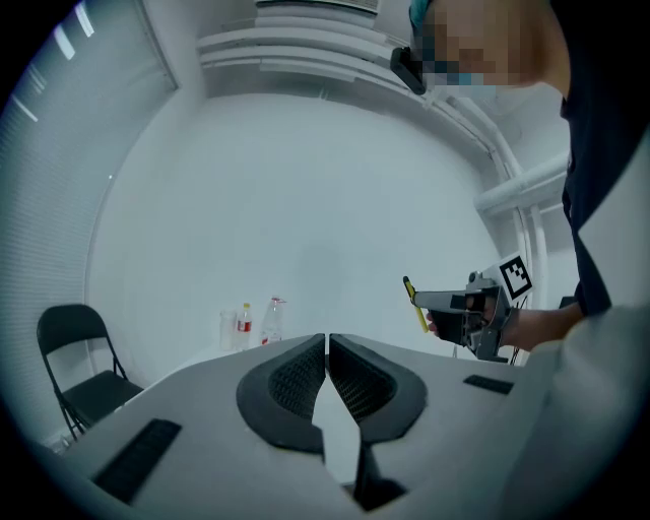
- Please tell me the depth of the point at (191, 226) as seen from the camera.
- Estimated at 68cm.
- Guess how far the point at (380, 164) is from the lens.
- Roughly 96cm.
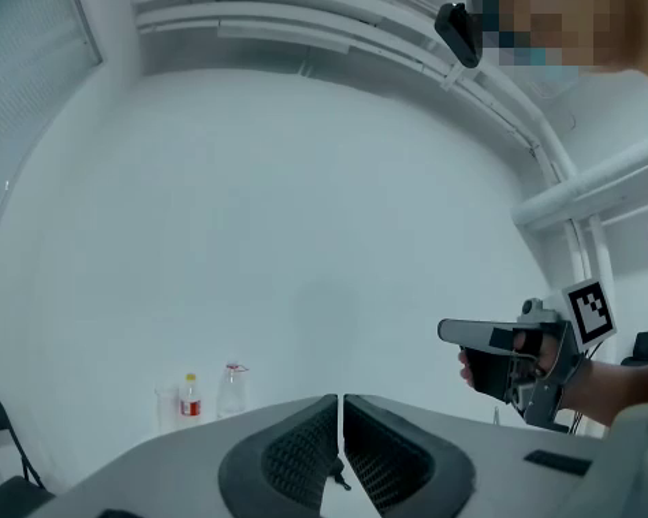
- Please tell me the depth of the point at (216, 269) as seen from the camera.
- Estimated at 68cm.
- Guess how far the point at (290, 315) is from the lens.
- Roughly 68cm.
